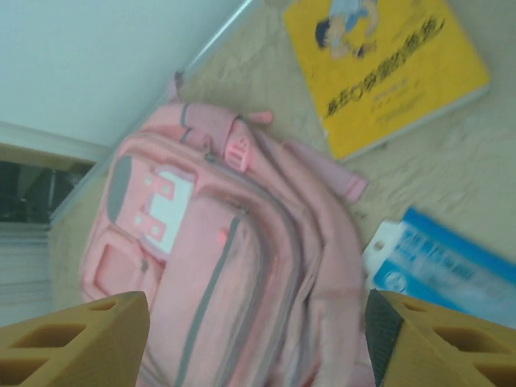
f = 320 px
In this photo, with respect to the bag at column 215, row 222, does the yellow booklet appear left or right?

Right.

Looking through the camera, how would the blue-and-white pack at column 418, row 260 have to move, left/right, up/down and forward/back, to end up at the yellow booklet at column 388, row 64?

Left: 0.5 in, up: 7.1 in, forward: 1.1 in.

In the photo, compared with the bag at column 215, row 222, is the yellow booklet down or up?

Up.

